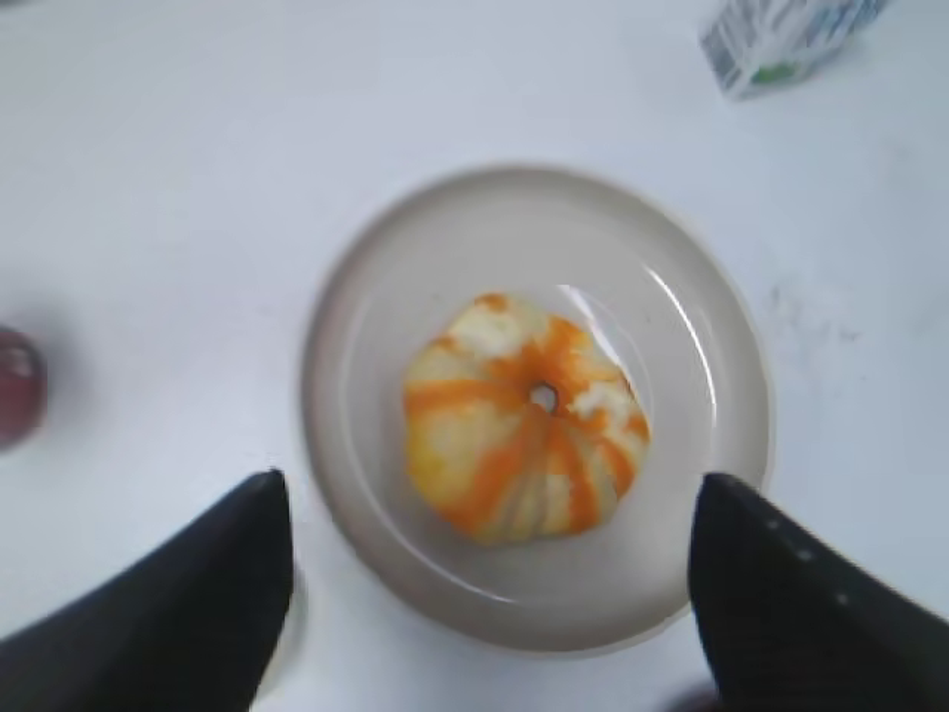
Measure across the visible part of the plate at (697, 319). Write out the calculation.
True size ≈ 23.0 cm
Opposite edges: (411, 604), (651, 205)
Apparent size = √((651 − 411)² + (604 − 205)²) = 466 px
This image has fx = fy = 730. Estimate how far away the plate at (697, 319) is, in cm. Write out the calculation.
Depth = focal length × true size ÷ apparent size = 730 × 23.0 ÷ 466 = 36.0 cm
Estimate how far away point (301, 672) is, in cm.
32.1
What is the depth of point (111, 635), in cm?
7.3
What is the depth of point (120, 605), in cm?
7.9
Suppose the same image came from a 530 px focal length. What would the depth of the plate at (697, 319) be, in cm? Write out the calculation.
Depth = focal length × true size ÷ apparent size = 530 × 23.0 ÷ 466 = 26.2 cm
